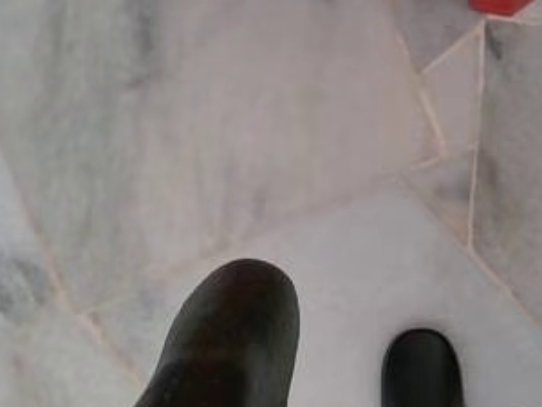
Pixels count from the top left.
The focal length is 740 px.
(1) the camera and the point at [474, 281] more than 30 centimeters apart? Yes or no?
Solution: yes
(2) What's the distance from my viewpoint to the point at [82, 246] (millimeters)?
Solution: roughly 702 millimeters
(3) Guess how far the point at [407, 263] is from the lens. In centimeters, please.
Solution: roughly 65 centimeters
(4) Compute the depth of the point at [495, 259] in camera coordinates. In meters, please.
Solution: roughly 0.64 meters
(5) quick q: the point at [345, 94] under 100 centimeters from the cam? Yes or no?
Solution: yes
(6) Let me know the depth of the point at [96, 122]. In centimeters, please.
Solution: roughly 72 centimeters
